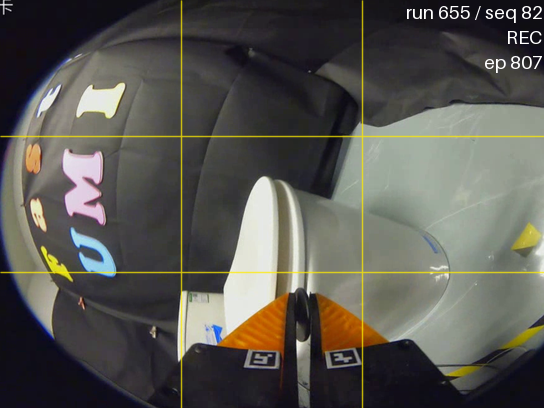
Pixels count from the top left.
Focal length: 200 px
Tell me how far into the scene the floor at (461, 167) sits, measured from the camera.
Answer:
roughly 327 mm
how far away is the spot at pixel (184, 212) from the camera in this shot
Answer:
roughly 859 mm
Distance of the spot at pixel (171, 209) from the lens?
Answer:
roughly 836 mm
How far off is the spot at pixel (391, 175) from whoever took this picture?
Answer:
roughly 599 mm
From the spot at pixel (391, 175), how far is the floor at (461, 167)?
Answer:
roughly 278 mm
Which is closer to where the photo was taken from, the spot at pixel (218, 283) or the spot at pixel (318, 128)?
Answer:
the spot at pixel (318, 128)
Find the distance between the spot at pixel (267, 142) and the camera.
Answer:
roughly 856 mm
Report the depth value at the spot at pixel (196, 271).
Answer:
roughly 983 mm
